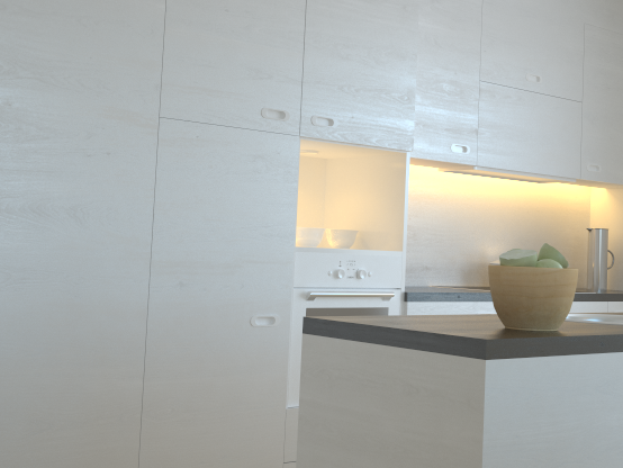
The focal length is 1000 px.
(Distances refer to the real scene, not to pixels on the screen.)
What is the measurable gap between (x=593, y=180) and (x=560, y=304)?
10.8 ft

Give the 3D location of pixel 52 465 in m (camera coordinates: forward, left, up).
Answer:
(3.31, 0.82, -0.73)

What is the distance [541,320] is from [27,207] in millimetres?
1784

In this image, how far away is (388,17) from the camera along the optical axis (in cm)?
413

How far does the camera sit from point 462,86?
15.4ft

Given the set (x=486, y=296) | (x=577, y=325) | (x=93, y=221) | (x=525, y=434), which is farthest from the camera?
(x=486, y=296)

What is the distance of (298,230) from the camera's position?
4.25m

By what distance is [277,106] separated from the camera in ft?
12.5

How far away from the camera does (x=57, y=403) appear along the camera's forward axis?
10.9ft

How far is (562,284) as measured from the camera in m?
2.17

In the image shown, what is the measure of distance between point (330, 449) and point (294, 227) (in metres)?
1.65

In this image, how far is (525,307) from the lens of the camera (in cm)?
217

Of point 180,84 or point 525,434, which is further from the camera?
point 180,84

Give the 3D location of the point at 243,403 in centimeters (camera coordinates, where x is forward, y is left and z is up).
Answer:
(374, 25, -62)

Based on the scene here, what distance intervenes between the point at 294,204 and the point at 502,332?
6.02 ft

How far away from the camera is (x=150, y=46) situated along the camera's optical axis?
11.4 feet

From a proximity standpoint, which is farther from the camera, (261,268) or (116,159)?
(261,268)

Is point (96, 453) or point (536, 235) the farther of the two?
point (536, 235)

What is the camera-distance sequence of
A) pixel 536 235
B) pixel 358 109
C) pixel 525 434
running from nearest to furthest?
pixel 525 434, pixel 358 109, pixel 536 235

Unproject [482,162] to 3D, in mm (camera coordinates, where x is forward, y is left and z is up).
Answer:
(4771, -832, 346)

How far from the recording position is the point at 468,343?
1.96m

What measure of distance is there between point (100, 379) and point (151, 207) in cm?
60

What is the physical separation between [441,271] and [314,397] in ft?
9.45
